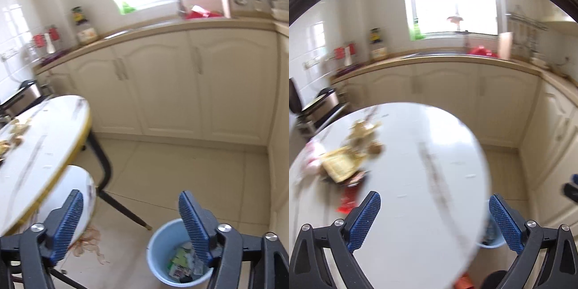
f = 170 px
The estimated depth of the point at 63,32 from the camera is 45 inches.
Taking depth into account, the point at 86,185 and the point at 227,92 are 29 inches apart.
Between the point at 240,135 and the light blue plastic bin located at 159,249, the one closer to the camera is the light blue plastic bin located at 159,249.
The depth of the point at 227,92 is 29 inches.
